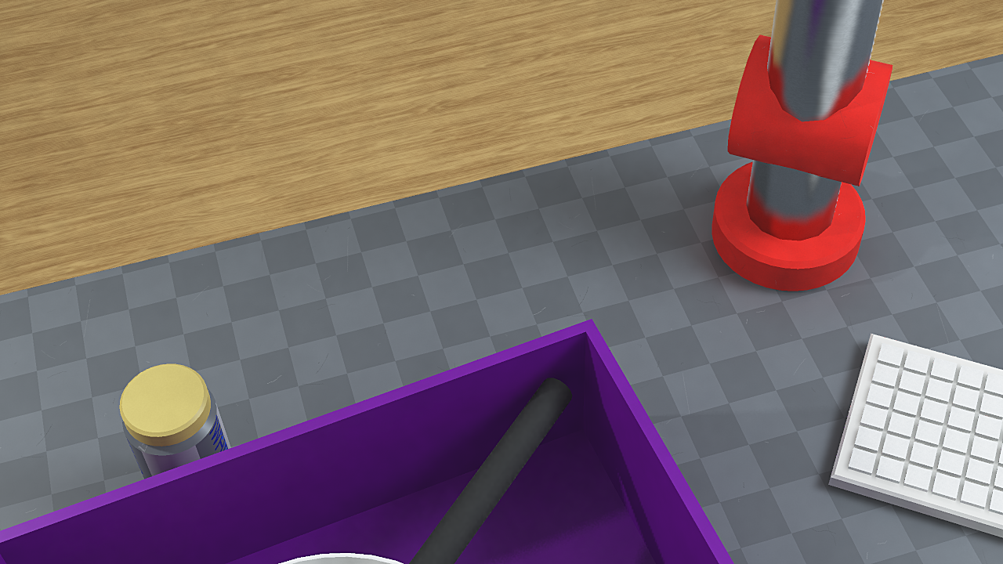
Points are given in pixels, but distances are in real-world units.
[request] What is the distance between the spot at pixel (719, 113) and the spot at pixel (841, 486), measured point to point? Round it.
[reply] 1.31 m
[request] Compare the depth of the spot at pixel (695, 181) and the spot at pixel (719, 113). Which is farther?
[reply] the spot at pixel (719, 113)
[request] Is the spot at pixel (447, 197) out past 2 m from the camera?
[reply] no
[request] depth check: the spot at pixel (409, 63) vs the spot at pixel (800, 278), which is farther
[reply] the spot at pixel (409, 63)
